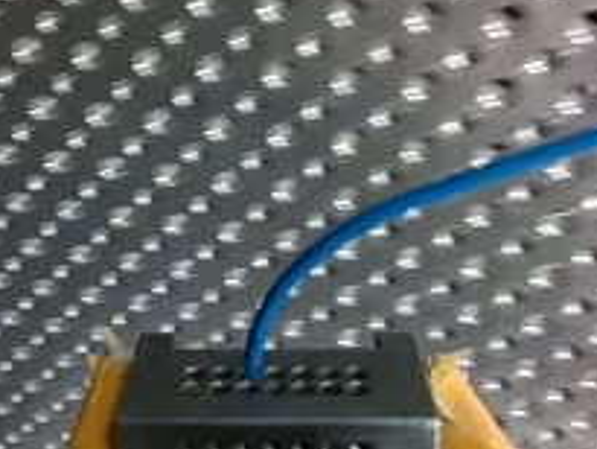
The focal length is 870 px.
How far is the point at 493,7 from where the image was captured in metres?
0.23

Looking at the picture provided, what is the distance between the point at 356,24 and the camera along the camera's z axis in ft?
0.78

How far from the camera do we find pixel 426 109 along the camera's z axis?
0.25 metres

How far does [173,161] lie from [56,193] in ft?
0.16

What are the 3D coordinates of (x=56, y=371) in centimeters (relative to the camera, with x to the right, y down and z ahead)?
(-10.2, 6.2, 36.3)

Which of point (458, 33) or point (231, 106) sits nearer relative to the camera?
point (458, 33)

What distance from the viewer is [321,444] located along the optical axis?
110 millimetres

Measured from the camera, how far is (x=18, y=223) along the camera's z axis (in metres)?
0.32

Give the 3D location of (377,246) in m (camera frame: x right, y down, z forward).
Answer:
(0.025, 0.007, 0.280)

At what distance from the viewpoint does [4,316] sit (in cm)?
35.1

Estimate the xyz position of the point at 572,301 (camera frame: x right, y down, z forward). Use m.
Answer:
(0.084, 0.024, 0.274)

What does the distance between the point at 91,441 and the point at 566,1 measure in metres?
0.16

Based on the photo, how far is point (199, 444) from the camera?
0.359ft

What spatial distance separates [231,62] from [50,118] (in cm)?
6.9

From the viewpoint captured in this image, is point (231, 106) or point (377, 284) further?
point (377, 284)

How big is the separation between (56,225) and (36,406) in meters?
0.11

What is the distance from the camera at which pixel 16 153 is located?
29.6 centimetres

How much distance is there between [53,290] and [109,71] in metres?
0.11

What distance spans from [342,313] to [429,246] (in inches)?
1.71

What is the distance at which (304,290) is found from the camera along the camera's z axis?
11.82 inches

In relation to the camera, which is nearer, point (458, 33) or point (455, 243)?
point (458, 33)

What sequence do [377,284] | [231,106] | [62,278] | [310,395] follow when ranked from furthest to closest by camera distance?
[62,278], [377,284], [231,106], [310,395]

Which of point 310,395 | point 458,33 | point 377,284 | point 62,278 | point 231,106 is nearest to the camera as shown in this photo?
point 310,395
